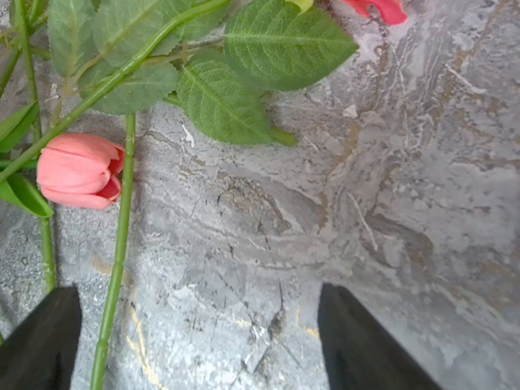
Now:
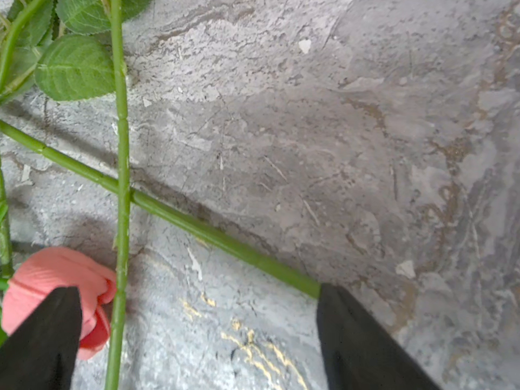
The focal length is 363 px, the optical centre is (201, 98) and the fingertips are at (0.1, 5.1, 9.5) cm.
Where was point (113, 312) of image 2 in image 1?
[123, 179]
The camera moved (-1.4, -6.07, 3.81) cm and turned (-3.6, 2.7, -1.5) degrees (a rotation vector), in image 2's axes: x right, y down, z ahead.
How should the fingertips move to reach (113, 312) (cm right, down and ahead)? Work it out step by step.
Same point in image 1: (123, 179)
Lens distortion: small
With the camera's turn undone = (123, 179) rotated by (3.6, -2.7, 1.5) degrees = (104, 154)
Parallax in y = 154 - 312 = -158 px
Pixels from centre = 154 - 98 = 56 px
Depth = (focal length * move down - pixels from centre * move ahead) / parallax = (363 * (-6.07) - 56 * 3.81) / (-158) = (-2203.41 - 213.36) / (-158) = -2416.77 / (-158) = 15.3 cm
Right of the camera ~ -3.7 cm
Down from the camera ~ 8.5 cm
Offset = (right, down, depth) - fingertips = (-3.7, 8.5, 15.3) - (0.1, 5.1, 9.5) = (-3.8, 3.4, 5.8) cm
Is that point where the fingertips would close? no
